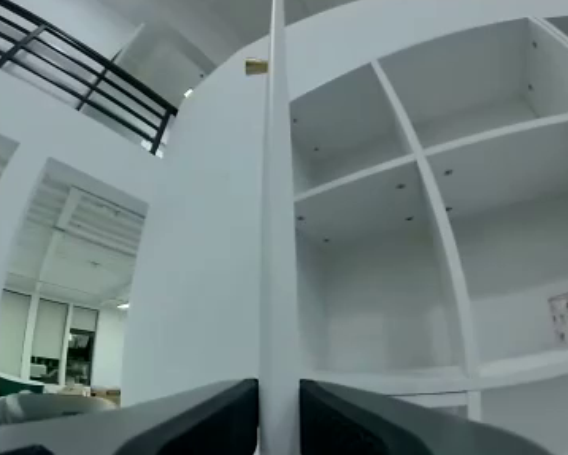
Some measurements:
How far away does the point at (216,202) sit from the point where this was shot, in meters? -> ~1.091m.
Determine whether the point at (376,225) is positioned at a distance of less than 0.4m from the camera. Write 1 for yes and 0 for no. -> 0
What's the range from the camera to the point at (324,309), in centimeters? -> ~53.6cm.
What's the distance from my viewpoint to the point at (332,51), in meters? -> ~1.030m.
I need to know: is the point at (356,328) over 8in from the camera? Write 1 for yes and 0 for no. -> 1
